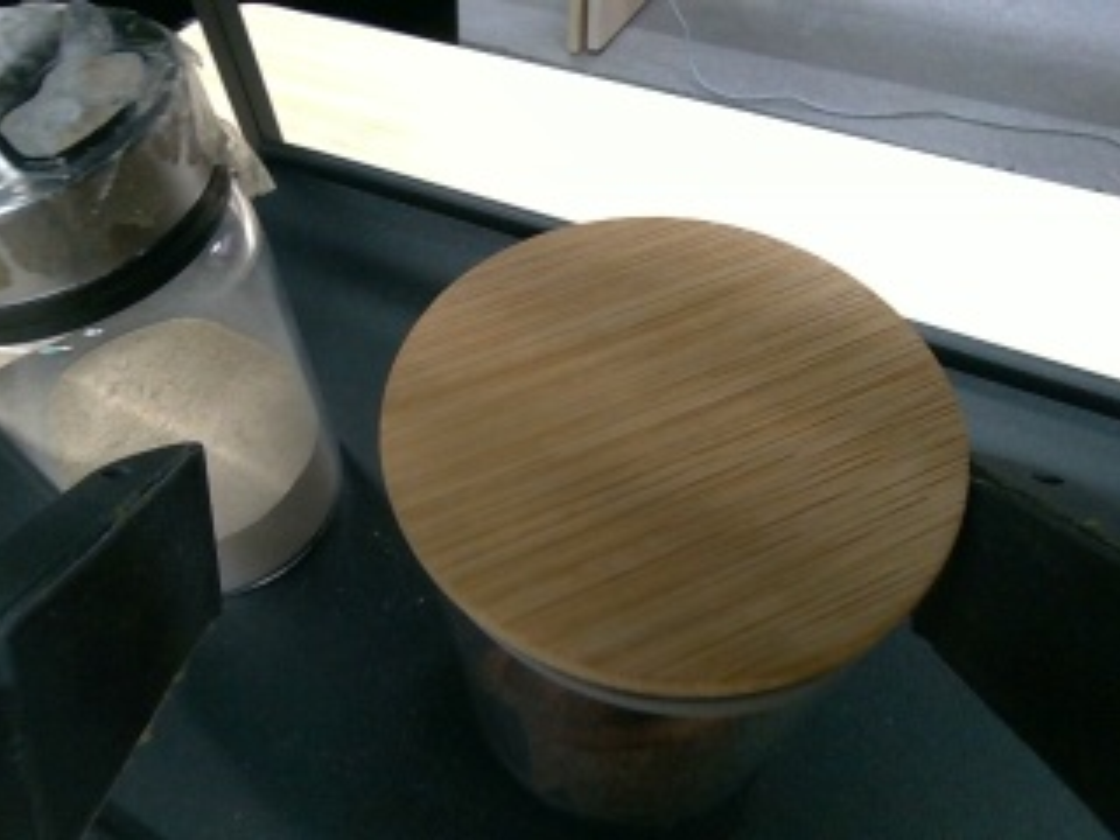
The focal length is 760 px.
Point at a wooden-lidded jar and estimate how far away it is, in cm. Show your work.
Pixel: (677, 442)
Edges: (446, 291), (834, 670)
Size in pixels = √((834 − 446)² + (670 − 291)²) = 542 px
Physical size ≈ 6.4 cm
Distance = focal length × physical size ÷ size in pixels = 760 × 6.4 ÷ 542 = 9.0 cm
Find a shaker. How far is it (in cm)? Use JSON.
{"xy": [8, 162], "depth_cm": 9.4}
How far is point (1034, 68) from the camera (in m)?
1.495
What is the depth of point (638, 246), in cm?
10.6
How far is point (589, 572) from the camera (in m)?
0.079
